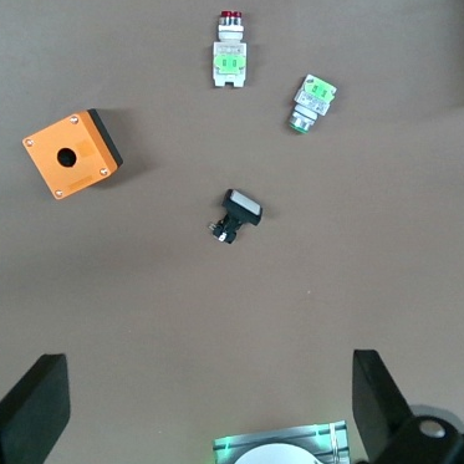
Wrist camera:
Q: To point my fingers straight at the orange box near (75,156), up or down in my image? Use a full sentence.
A: Pointing the TCP at the orange box means moving it in the image up.
Q: Figure out whether the orange box lies left or right of the hand. Use a full sentence.
A: For alignment with the orange box, the direction of travel is left.
Q: How far must the jaws travel forward to reach the level of the orange box in inches? Use a full sentence.
A: The remaining forward travel before the fingers are even with the orange box is 14.8in.
